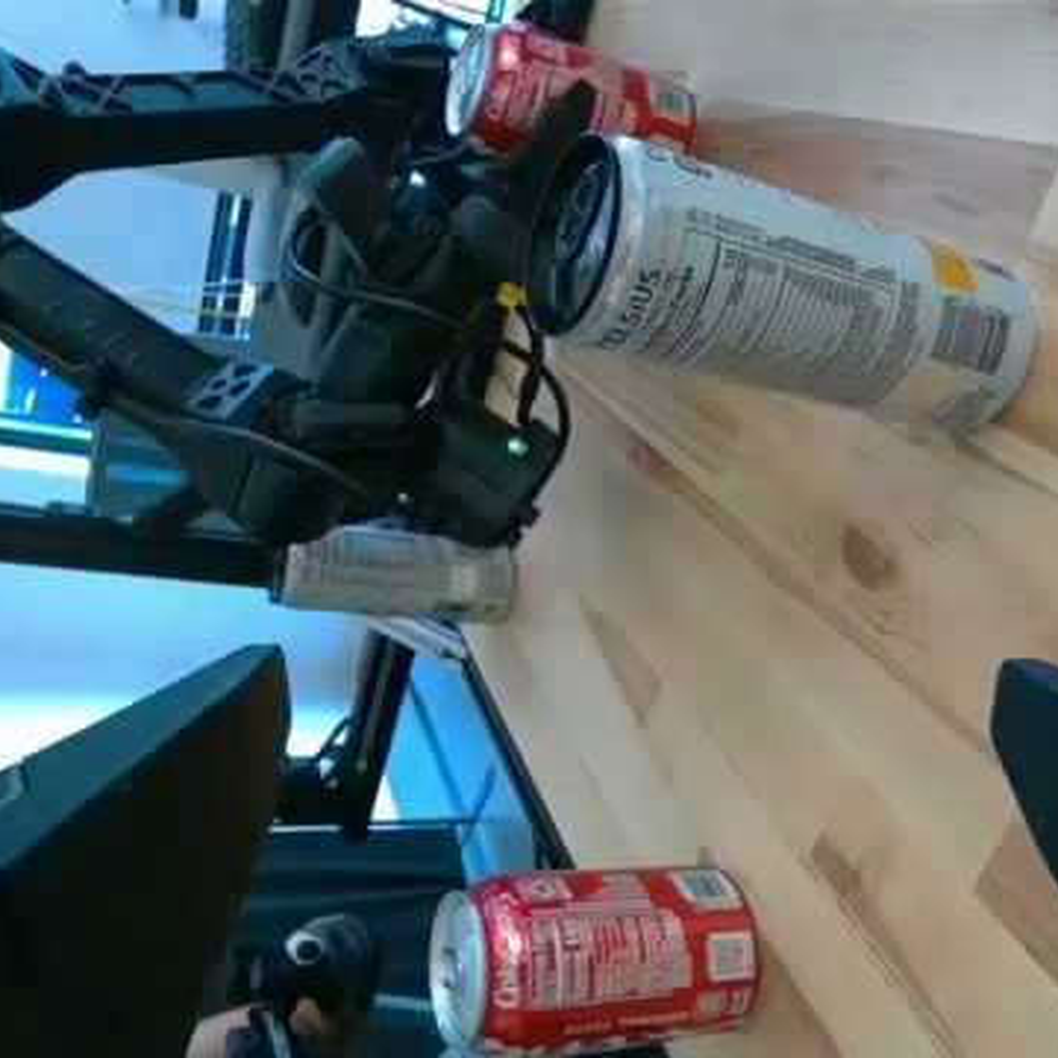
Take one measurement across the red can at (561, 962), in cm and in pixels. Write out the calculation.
Real size ≈ 12.9 cm
Edge pixels: (430, 966), (756, 957)
Size in pixels = √((756 − 430)² + (966 − 957)²) = 326 px
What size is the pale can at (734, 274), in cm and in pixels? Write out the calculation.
Real size ≈ 16.4 cm
Edge pixels: (533, 225), (1035, 347)
Size in pixels = √((1035 − 533)² + (347 − 225)²) = 517 px
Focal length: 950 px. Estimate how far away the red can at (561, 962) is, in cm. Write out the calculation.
Depth = focal length × real size ÷ size in pixels = 950 × 12.9 ÷ 326 = 37.6 cm
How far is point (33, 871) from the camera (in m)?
0.06
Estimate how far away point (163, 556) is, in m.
0.76
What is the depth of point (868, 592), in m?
0.36
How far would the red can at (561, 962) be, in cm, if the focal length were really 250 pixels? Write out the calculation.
Depth = focal length × real size ÷ size in pixels = 250 × 12.9 ÷ 326 = 9.9 cm
